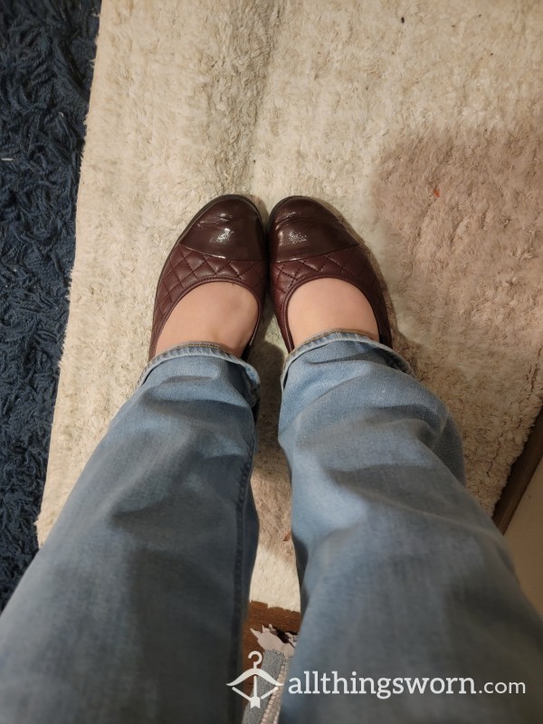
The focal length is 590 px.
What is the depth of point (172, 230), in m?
0.52
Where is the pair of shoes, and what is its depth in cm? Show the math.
Position in the image: (250, 264)
Edges: (166, 259), (367, 259)
Apparent size = 367 - 166 = 201 px
True size ≈ 17.0 cm
Depth = focal length · true size / apparent size = 590 · 17.0 / 201 = 49.9 cm
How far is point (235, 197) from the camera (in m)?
0.50
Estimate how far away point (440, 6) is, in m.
0.45
